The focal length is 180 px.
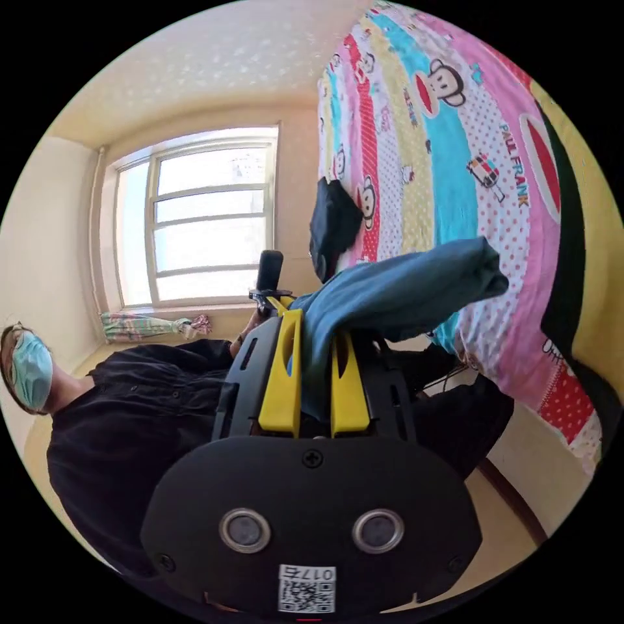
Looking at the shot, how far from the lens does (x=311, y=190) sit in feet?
4.782

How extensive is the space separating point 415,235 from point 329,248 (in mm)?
459

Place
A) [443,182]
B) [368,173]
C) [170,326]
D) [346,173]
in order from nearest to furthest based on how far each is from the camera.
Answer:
[443,182] → [368,173] → [346,173] → [170,326]

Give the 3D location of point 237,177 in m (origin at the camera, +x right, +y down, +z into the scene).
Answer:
(-0.805, -1.484, 1.481)

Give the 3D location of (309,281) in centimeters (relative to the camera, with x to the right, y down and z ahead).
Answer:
(-3.4, -36.6, 183.5)

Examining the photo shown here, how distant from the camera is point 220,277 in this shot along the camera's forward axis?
1848 mm

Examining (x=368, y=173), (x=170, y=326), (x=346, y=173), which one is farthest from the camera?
(x=170, y=326)

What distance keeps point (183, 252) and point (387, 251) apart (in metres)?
2.086

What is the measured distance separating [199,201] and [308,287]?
5.093ft

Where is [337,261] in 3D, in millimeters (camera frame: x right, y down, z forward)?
(132, -296, 926)

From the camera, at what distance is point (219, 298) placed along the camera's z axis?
1.876 metres

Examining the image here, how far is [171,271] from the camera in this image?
1663 millimetres

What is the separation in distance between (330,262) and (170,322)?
1.740m

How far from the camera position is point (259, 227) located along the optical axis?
1.732 m

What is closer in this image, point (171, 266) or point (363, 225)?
point (363, 225)

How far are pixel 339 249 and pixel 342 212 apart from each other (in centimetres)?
17.7

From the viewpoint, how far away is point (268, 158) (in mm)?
1452

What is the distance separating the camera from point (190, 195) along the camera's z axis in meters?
1.402

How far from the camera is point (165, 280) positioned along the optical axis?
5.505 ft

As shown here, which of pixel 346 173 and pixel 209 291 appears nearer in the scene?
pixel 346 173

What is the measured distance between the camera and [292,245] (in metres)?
1.644

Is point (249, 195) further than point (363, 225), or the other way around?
point (249, 195)

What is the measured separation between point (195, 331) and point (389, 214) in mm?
1875
